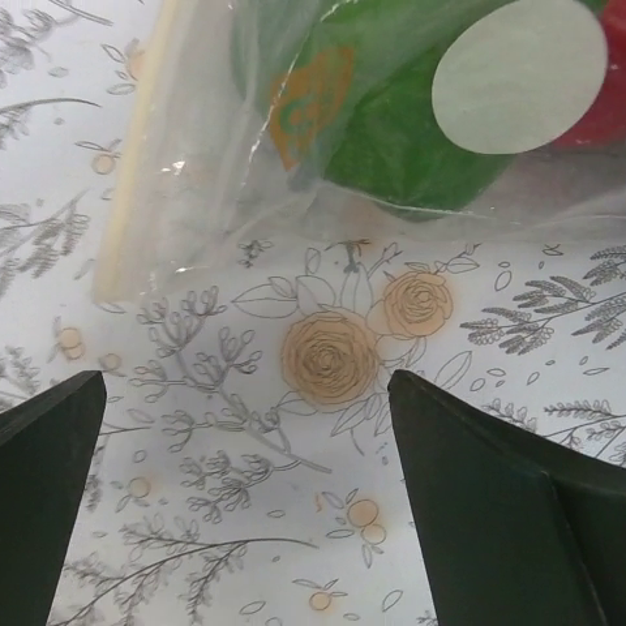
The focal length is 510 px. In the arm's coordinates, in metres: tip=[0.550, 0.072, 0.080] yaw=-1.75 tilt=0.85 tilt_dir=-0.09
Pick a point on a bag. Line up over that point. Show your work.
Bag: at (393, 120)
Where the gripper would land: (262, 362)
Offset right in the picture ≈ 0.035 m
Offset up in the picture ≈ 0.062 m
Picture right, in the arm's axes = (cos(yaw), sin(yaw)) = (cos(-1.75), sin(-1.75)) = (-0.178, -0.984)
Picture up, in the arm's axes = (-sin(yaw), cos(yaw)) = (0.984, -0.178)
Move = offset right × picture right + offset up × picture up = 0.035 × (-0.178, -0.984) + 0.062 × (0.984, -0.178) = (0.055, -0.045) m
Goal = tip + move = (0.550, 0.072) + (0.055, -0.045) = (0.605, 0.027) m
Distance to move = √(0.055² + (-0.045)²) = 0.071 m
Lined up already (within 0.02 m)? 0.071 ≥ 0.02, so no
